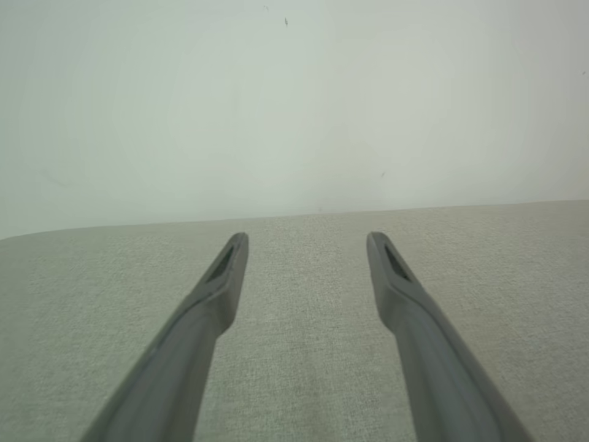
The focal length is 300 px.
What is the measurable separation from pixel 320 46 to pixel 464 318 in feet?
1.31

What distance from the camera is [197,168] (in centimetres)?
48.3

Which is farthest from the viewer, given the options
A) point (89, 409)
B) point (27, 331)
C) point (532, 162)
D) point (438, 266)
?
point (532, 162)

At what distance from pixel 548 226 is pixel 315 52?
1.292 feet

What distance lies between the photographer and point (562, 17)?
0.45 metres

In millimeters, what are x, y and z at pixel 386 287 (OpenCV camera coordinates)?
(25, 18, 80)

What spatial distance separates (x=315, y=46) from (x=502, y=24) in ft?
1.00

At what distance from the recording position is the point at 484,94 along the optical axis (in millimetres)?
490

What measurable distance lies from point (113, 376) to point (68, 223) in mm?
410

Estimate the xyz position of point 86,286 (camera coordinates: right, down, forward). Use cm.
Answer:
(-18.2, 5.7, 26.3)

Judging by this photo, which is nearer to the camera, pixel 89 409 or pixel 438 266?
pixel 89 409

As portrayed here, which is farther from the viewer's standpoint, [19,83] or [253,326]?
[19,83]

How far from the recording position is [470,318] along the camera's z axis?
224 millimetres

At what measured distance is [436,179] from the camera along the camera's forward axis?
55.0 centimetres

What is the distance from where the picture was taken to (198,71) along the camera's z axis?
1.393ft

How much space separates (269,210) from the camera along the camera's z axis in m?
0.53

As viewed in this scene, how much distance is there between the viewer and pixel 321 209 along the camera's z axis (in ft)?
1.78

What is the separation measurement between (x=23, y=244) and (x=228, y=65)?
0.34 meters

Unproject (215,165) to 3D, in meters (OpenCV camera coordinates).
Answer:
(-0.129, -0.090, 0.485)

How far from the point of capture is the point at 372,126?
1.611ft

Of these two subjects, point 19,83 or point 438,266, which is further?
point 19,83

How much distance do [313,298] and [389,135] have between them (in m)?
0.36

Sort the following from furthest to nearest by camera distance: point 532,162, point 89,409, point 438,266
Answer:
1. point 532,162
2. point 438,266
3. point 89,409
